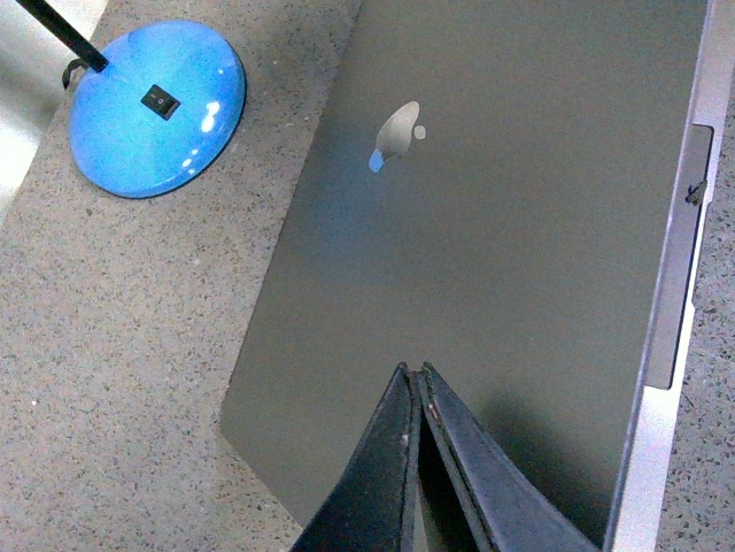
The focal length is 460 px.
Query: Of the laptop and the blue shade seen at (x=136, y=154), is the blue shade the one that isn't nearer the camera?
Result: yes
Query: Which way does the blue shade travel if it's shoved inward, toward the photo's middle, left or right?
Result: right
Query: If an object at the centre and the laptop were listed from left to right, would the laptop be listed before or after the centre object?
Result: after
Query: From the camera's view, to catch the laptop before it topples sideways into the blue shade, put the support on its left or right side?
Result: left
Query: If pixel size alone were used to judge real size, would that method underestimate or overestimate the blue shade relative to the laptop?
Result: underestimate
